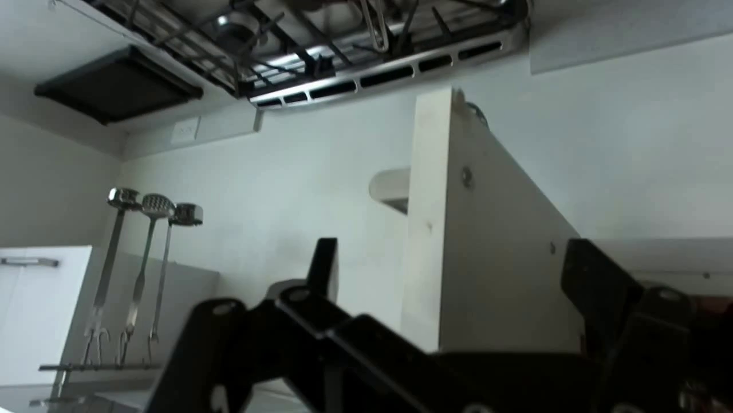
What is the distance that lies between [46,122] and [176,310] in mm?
851

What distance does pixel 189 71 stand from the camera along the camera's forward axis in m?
1.043

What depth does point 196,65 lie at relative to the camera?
104.3 centimetres

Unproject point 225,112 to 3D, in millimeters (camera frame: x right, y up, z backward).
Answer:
(-430, 287, -1254)

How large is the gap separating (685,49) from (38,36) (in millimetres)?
1386

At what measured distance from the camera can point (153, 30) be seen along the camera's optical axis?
0.946 meters

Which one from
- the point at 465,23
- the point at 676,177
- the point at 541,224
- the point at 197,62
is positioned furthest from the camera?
the point at 197,62

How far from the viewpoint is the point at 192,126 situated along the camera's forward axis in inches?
52.75

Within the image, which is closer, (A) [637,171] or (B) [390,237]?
(A) [637,171]

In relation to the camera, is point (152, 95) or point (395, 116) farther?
point (152, 95)

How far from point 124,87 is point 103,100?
0.144 meters

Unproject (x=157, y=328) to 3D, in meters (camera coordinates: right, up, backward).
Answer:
(-0.484, -0.274, -0.958)

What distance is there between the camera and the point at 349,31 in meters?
0.872

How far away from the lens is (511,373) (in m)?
0.089

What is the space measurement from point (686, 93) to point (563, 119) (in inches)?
7.23

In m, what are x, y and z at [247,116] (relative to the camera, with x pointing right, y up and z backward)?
(-0.349, 0.260, -1.191)

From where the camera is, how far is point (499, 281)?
0.221m

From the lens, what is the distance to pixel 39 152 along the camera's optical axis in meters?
1.335

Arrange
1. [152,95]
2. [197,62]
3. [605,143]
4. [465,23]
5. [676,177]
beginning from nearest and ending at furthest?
[676,177] < [605,143] < [465,23] < [197,62] < [152,95]

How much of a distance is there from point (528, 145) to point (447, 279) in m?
0.687

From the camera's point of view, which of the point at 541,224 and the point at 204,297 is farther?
the point at 204,297

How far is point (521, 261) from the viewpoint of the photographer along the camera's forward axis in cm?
25.5

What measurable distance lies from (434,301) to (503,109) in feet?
2.445
